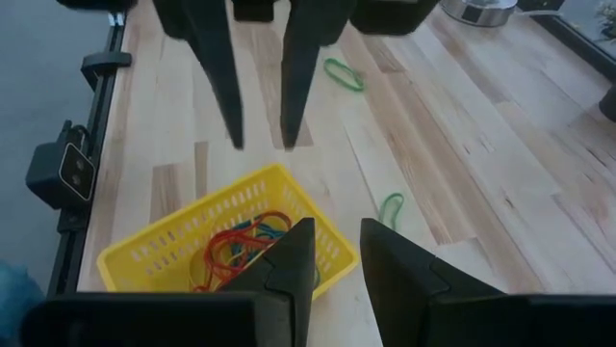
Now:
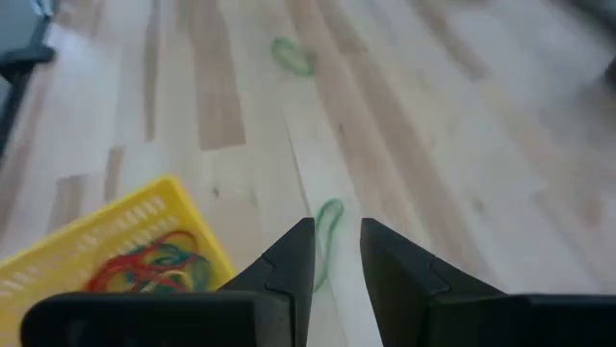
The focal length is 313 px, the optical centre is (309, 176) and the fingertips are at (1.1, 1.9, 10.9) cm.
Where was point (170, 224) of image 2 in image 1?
[268, 204]
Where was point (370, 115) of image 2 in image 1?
[414, 127]
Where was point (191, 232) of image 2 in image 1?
[281, 214]
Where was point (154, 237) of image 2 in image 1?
[257, 215]
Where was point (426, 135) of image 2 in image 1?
[462, 146]
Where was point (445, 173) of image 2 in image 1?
[480, 177]
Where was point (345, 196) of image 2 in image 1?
[403, 191]
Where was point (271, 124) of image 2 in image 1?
[333, 130]
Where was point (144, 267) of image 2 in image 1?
[250, 239]
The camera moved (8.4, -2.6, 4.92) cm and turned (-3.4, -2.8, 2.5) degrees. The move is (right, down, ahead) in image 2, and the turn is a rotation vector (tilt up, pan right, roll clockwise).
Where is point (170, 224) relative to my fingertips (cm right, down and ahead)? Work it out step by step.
In image 1: (268, 204)
Lens distortion: small
Corrected for the turn = (268, 204) rotated by (3.4, 2.8, -2.5) degrees = (284, 187)
Parallax in x = 284 - 170 = 114 px
Pixels from centre = 284 - 309 = -25 px
Depth = (focal length * move right - pixels from centre * move ahead) / parallax = (313 * 8.4 - (-25) * 4.92) / 114 = (2629.2 - (-123)) / 114 = 2752.2 / 114 = 24.1 cm
Right of the camera = (x - centre x) * depth / focal length = (170 - 309) * 24.1 / 313 = -10.7 cm
Down from the camera = (y - centre y) * depth / focal length = (224 - 176) * 24.1 / 313 = 3.7 cm
Offset = (right, down, depth) - fingertips = (-10.7, 3.7, 24.1) - (1.1, 1.9, 10.9) = (-11.8, 1.8, 13.2) cm
If I closed now, would that point be between the fingertips? no
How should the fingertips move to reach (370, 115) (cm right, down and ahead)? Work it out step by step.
In image 1: (414, 127)
Lens distortion: small
Corrected for the turn = (414, 127) rotated by (3.4, 2.8, -2.5) degrees = (430, 102)
Parallax in x = 430 - 370 = 60 px
Pixels from centre = 430 - 309 = 121 px
Depth = (focal length * move right - pixels from centre * move ahead) / parallax = (313 * 8.4 - 121 * 4.92) / 60 = (2629.2 - 595.32) / 60 = 2033.88 / 60 = 33.9 cm
Right of the camera = (x - centre x) * depth / focal length = (370 - 309) * 33.9 / 313 = 6.6 cm
Down from the camera = (y - centre y) * depth / focal length = (115 - 176) * 33.9 / 313 = -6.6 cm
Offset = (right, down, depth) - fingertips = (6.6, -6.6, 33.9) - (1.1, 1.9, 10.9) = (5.5, -8.5, 23.0) cm
If I closed now, would that point be between the fingertips? no
